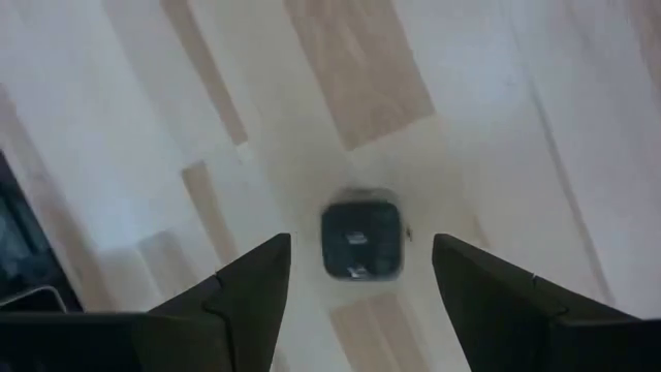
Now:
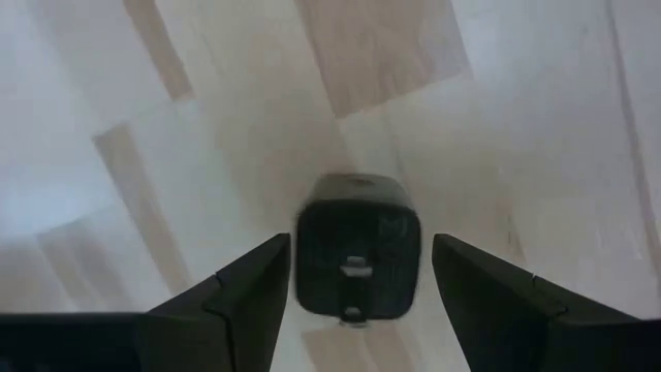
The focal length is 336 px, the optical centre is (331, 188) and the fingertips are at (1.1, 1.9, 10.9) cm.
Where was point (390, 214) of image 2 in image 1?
[379, 209]
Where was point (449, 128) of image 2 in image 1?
[425, 153]
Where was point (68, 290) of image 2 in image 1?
[158, 284]
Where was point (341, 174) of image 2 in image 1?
[351, 188]
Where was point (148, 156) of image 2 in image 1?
[217, 182]
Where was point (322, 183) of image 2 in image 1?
[337, 194]
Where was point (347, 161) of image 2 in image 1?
[355, 179]
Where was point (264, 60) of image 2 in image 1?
[295, 115]
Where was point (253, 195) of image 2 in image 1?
[288, 204]
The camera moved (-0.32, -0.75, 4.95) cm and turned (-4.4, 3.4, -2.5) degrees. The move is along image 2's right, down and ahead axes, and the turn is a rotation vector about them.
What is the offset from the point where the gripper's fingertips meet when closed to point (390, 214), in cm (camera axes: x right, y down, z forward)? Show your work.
Match in image 1: (379, 209)
Lens distortion: small
With the camera's turn undone = (379, 209) rotated by (4.4, -3.4, 2.5) degrees = (358, 185)
Disparity in x = 358 − 390 = -32 px
Pixels from centre = 358 − 331 = 27 px
Depth = (focal length × move right − pixels from centre × move ahead) / disparity = (336 × (-0.32) − 27 × 4.95) / (-32) = (-107.52 − 133.65) / (-32) = -241.17 / (-32) = 7.5 cm
Right of the camera = (x − centre x) × depth / focal length = (390 − 331) × 7.5 / 336 = 1.3 cm
Down from the camera = (y − centre y) × depth / focal length = (214 − 188) × 7.5 / 336 = 0.6 cm
From the fingertips = (right, down, depth) − fingertips = (1.3, 0.6, 7.5) − (1.1, 1.9, 10.9) = (0.2, -1.3, -3.4) cm
If I closed now, would that point be between the fingertips? no
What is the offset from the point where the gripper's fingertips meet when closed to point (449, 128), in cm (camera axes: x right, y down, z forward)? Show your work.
Match in image 1: (425, 153)
Lens distortion: small
With the camera's turn undone = (425, 153) rotated by (4.4, -3.4, 2.5) degrees = (407, 131)
Disparity in x = 407 − 449 = -42 px
Pixels from centre = 407 − 331 = 76 px
Depth = (focal length × move right − pixels from centre × move ahead) / disparity = (336 × (-0.32) − 76 × 4.95) / (-42) = (-107.52 − 376.2) / (-42) = -483.72 / (-42) = 11.5 cm
Right of the camera = (x − centre x) × depth / focal length = (449 − 331) × 11.5 / 336 = 4.0 cm
Down from the camera = (y − centre y) × depth / focal length = (128 − 188) × 11.5 / 336 = -2.1 cm
From the fingertips = (right, down, depth) − fingertips = (4.0, -2.1, 11.5) − (1.1, 1.9, 10.9) = (2.9, -4.0, 0.6) cm
If I closed now, would that point be between the fingertips? no
